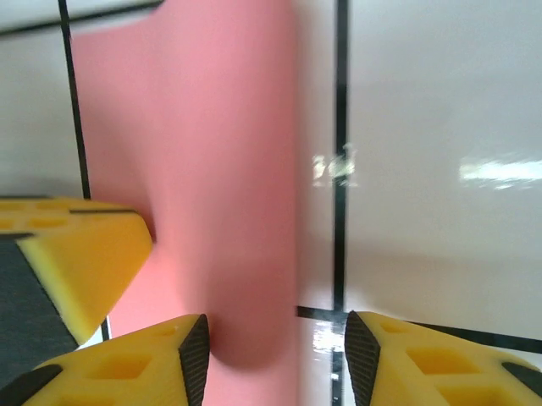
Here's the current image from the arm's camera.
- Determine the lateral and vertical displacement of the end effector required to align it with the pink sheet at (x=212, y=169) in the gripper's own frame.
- Left by 2.1 cm; up by 3.4 cm
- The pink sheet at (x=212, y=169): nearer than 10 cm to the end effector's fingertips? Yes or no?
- Yes
